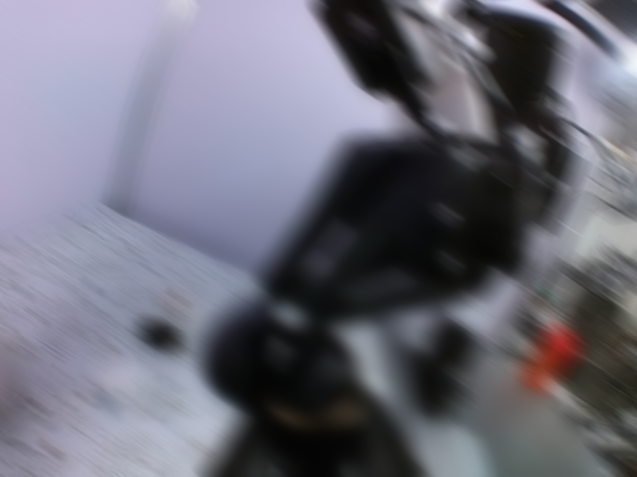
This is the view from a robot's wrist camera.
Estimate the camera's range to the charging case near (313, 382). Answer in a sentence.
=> The depth of the charging case near (313, 382) is 7.2 cm.
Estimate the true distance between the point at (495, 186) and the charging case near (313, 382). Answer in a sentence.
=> The charging case near (313, 382) lies at a distance from the point at (495, 186) of about 10.5 cm.
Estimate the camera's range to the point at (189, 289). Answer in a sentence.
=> From the lens, the point at (189, 289) is about 57.5 cm away.
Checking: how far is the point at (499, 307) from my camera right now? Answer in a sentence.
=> The point at (499, 307) is at a depth of 74.8 cm.
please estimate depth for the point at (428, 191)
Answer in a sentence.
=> From where the picture was taken, the point at (428, 191) is about 11.2 cm away.
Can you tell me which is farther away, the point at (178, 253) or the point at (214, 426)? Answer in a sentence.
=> Comparing the point at (178, 253) with the point at (214, 426), the object at greater depth is the point at (178, 253).
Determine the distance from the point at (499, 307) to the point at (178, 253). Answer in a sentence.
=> The point at (499, 307) and the point at (178, 253) are 76.3 cm apart.
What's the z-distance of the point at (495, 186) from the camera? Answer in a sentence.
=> In camera coordinates, the point at (495, 186) has a depth of 12.4 cm.
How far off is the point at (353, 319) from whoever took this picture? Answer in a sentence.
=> The distance between the lens and the point at (353, 319) is 11.6 cm.
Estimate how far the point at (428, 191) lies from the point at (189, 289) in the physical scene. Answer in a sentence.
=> The straight-line distance between the point at (189, 289) and the point at (428, 191) is 54.4 cm.
